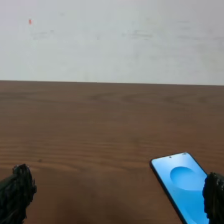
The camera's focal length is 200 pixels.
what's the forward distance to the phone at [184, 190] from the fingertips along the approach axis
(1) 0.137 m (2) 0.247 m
1
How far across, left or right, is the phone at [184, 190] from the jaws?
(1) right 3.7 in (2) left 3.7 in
1
